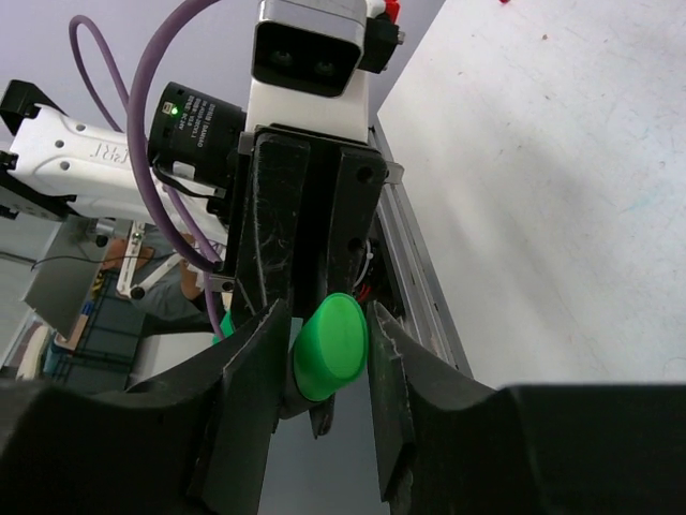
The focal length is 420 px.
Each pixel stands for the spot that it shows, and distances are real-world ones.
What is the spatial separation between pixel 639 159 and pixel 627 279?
0.078 metres

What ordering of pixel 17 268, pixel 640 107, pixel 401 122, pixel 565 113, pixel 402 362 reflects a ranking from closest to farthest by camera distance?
pixel 402 362, pixel 640 107, pixel 565 113, pixel 401 122, pixel 17 268

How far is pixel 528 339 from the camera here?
29.6 centimetres

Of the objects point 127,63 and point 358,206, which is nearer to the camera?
point 358,206

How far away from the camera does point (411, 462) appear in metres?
0.063

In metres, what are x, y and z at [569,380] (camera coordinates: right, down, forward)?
(0.142, 0.073, 0.260)

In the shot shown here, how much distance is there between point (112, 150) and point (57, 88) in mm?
444

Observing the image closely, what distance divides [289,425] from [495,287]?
425 mm

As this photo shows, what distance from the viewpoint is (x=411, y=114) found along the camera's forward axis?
0.562m

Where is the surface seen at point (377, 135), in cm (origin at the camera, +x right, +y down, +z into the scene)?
(5.4, -20.3, 66.4)

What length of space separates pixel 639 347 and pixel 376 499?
27.6 centimetres

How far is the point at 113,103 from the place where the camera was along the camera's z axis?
0.686 metres

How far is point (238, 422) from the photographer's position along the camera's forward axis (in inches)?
3.24

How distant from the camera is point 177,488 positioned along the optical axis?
0.060m

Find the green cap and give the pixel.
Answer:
(330,346)

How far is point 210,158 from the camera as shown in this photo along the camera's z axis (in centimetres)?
25.7

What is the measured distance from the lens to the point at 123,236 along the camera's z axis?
3.057ft

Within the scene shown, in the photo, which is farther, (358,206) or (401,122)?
(401,122)
